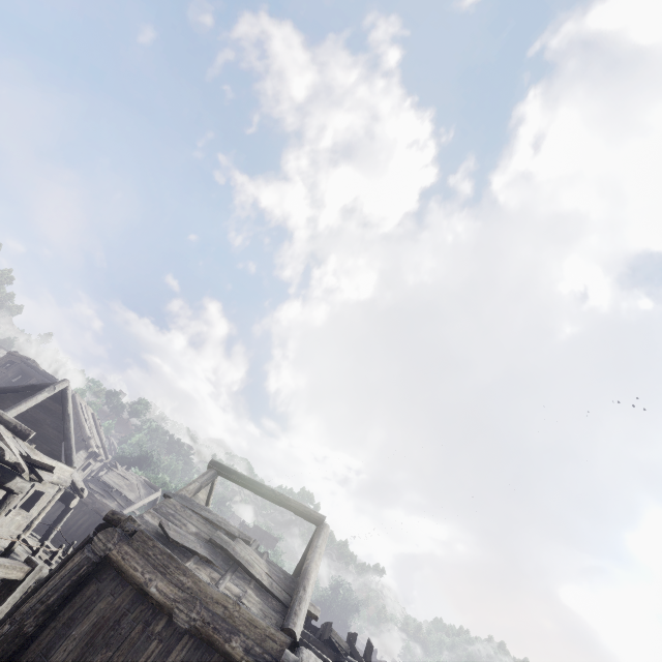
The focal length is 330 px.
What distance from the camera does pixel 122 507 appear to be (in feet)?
90.1

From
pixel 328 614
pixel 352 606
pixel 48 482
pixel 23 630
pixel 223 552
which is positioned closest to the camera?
pixel 23 630

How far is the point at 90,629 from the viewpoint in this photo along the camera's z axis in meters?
6.80

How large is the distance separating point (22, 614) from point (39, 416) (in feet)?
48.4

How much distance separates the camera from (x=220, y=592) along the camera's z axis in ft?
24.7

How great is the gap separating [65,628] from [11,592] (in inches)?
79.4

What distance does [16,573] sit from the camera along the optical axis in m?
5.55

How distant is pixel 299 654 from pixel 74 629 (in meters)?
4.62

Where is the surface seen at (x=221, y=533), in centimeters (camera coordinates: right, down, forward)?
(-303, 562, 920)

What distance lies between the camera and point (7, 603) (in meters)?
5.58

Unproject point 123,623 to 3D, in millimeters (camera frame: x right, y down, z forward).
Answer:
(-4349, 6128, 6941)

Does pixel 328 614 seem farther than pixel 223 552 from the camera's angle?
Yes

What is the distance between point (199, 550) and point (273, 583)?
2.15 m

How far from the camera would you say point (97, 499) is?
2667cm

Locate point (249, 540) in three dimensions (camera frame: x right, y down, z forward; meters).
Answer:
(-2.40, 6.18, 9.77)

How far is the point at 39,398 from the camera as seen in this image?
659 inches

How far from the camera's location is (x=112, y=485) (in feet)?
93.4

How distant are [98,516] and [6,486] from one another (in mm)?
19133

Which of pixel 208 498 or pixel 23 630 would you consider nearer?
pixel 23 630

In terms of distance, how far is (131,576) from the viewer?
7.34m

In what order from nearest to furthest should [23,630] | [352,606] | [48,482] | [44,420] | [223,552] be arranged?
[23,630], [223,552], [48,482], [44,420], [352,606]

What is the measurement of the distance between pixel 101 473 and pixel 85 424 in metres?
23.0

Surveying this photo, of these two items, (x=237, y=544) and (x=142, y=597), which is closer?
(x=142, y=597)
